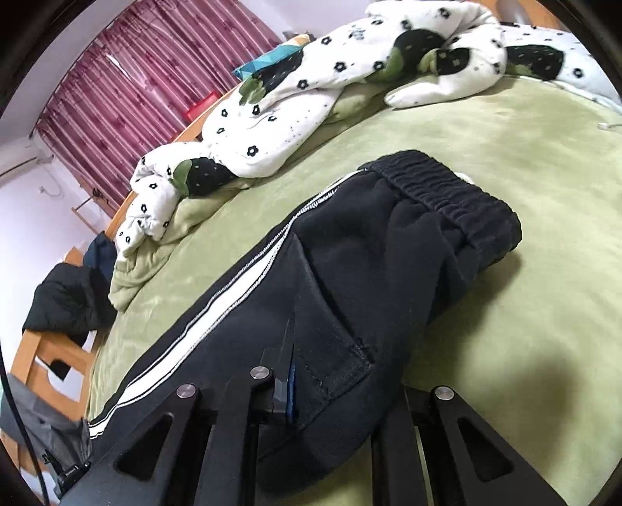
Operator: Guess how far the spotted quilt @ (279,128) is from the lens. Give it in inches.
Robot: 17.4 in
Operator: the point at (297,115) vs the point at (207,121), which is further away
Robot: the point at (207,121)
Operator: closest to cam between the point at (167,188) and the point at (487,370)?
Robot: the point at (487,370)
Operator: What's the z-distance of the point at (151,298) from the camera? Give it in inches.
Robot: 21.3 in
Operator: What's the depth to the point at (154,152)? Give it in inches.
Robot: 20.9 in
Operator: Distance from the point at (487,370) to the spotted quilt @ (279,128)? Give it in inches.
Robot: 20.3 in
Operator: How much is the distance from the point at (151,298) to the point at (453,94)? Give it in inches.
Robot: 33.2 in
Operator: The point at (453,94) — depth? Give it in inches.
Robot: 11.8 in
